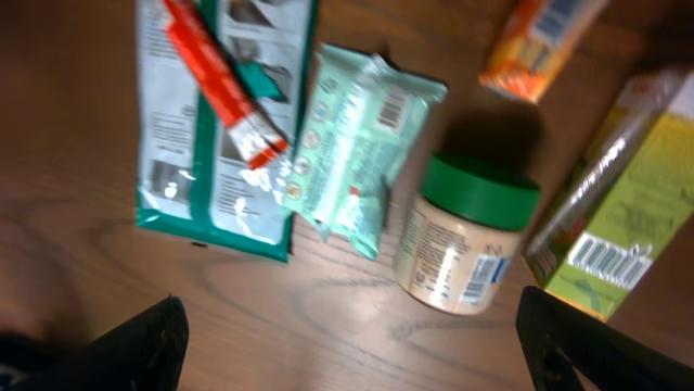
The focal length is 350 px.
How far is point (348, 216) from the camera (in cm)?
23.9
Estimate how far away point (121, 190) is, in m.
0.313
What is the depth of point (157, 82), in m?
0.261
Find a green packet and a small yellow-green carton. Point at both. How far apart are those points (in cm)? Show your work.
Green packet: at (364, 118), depth ≈ 22.2 cm
Small yellow-green carton: at (622, 210), depth ≈ 17.6 cm
Difference across the image ≈ 13.9 cm
Depth difference = 22.2 − 17.6 = 4.6 cm
Straight-line distance = √(difference across the image² + depth difference²) = √(13.9² + 4.6²) = 14.6 cm
